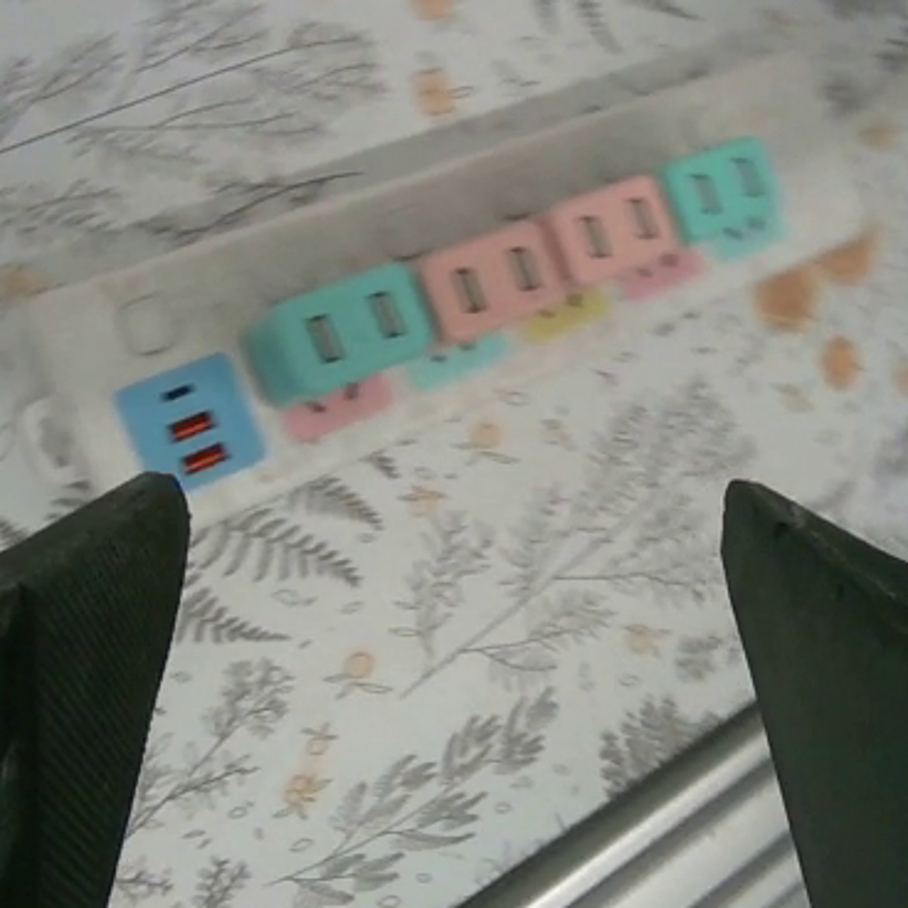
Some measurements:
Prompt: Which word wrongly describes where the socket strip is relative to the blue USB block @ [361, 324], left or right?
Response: Right.

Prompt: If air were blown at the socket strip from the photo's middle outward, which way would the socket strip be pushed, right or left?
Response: Left.

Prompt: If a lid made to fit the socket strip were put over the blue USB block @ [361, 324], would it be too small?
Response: No.

